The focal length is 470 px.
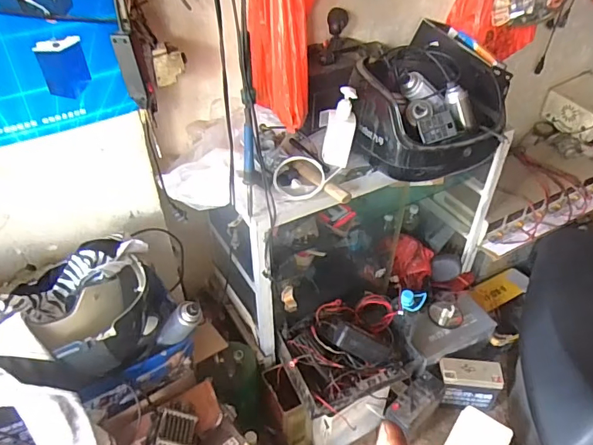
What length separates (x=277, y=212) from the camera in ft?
3.155

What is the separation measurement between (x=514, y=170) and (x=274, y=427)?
3.834ft

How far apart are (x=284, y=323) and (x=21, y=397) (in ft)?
2.007

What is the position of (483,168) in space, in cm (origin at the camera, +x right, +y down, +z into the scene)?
(56.9, -16.4, 139.1)

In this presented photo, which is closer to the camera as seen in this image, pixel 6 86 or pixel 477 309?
pixel 6 86

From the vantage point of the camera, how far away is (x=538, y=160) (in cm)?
162.2

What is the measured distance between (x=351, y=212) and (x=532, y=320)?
55.8 centimetres

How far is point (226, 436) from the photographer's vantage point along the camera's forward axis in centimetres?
100.3

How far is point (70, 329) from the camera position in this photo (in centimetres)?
73.9

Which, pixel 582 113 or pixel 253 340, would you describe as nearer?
pixel 253 340

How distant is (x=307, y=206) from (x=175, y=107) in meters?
0.376

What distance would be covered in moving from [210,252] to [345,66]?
65.2cm

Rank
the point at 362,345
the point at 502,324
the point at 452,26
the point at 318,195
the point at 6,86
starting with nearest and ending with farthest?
the point at 6,86 → the point at 318,195 → the point at 362,345 → the point at 452,26 → the point at 502,324

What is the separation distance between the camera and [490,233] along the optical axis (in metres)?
1.472

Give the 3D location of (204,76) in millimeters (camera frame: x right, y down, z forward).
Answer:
(-207, -329, 1060)

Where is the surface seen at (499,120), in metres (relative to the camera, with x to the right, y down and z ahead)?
(0.474, -0.239, 1.064)

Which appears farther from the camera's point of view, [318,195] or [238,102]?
[318,195]

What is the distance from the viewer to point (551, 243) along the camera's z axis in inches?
55.93

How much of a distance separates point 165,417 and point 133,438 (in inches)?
4.52

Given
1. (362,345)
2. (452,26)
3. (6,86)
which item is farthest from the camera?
(452,26)

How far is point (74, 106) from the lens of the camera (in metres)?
0.834

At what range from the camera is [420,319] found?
4.563 feet

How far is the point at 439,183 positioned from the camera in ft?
4.566
